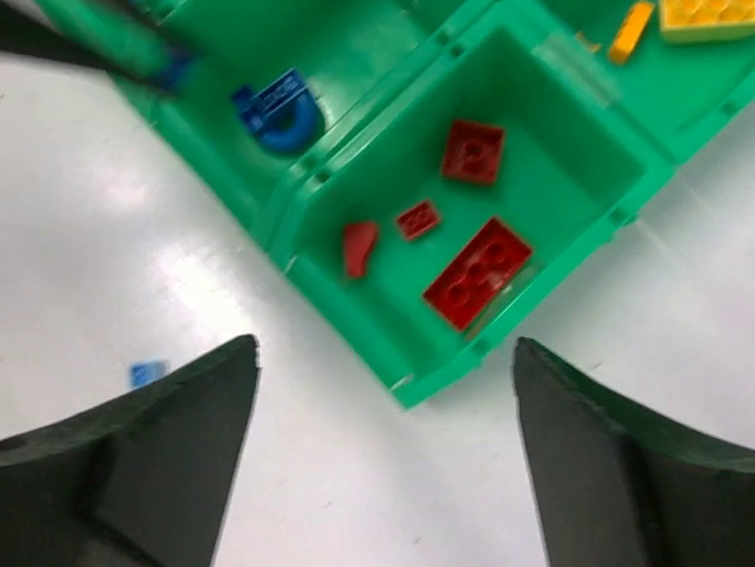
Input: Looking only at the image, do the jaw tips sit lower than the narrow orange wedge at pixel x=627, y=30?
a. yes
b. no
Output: a
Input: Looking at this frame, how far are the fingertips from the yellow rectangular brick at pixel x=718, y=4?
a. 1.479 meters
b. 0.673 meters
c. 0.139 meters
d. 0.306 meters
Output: d
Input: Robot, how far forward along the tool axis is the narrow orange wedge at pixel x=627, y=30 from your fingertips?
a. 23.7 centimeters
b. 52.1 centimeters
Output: a
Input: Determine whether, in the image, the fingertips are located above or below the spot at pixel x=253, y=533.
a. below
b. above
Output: b
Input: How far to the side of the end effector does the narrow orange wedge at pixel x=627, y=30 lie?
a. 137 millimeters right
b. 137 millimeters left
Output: a
